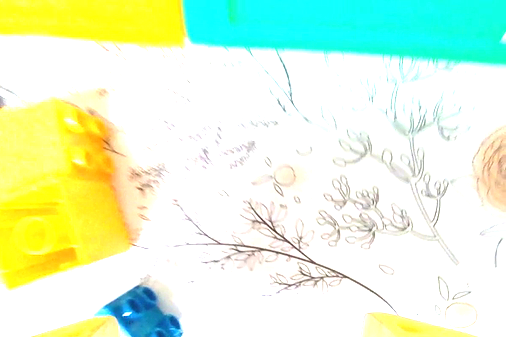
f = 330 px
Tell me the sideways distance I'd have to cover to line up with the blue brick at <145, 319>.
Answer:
3.7 cm left.
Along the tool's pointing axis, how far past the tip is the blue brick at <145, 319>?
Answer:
3.0 cm.
